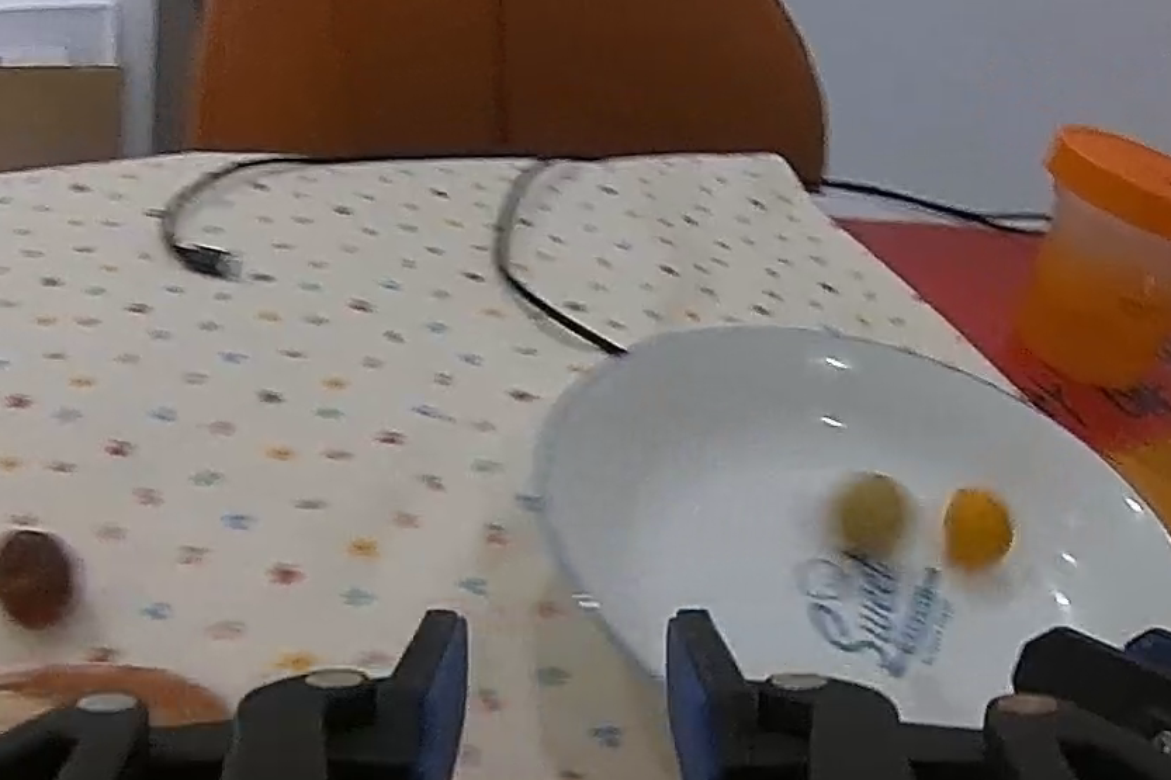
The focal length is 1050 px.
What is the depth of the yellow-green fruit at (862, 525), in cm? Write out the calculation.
True span ≈ 2.8 cm
Opposite edges: (847, 555), (889, 477)
Apparent span = sqrt((889 - 847)^2 + (555 - 477)^2) = 89 px
Distance from the camera = focal length * true span / apparent span = 1050 * 2.8 / 89 = 33.0 cm
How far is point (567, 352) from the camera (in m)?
0.41
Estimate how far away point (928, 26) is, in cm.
119.9
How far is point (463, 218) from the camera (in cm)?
49.4
